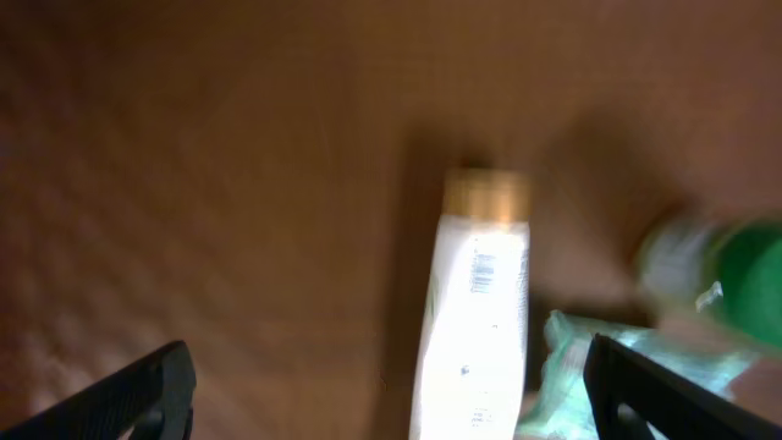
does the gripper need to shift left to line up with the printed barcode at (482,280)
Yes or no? no
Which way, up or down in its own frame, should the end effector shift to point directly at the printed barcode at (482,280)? down
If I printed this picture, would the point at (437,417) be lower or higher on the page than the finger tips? lower
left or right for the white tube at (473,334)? right
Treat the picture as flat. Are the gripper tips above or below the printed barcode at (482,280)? below
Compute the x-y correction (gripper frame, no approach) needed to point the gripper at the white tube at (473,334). 4.4 centimeters to the right / 7.5 centimeters down
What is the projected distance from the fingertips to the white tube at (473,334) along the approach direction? 9.3 centimeters
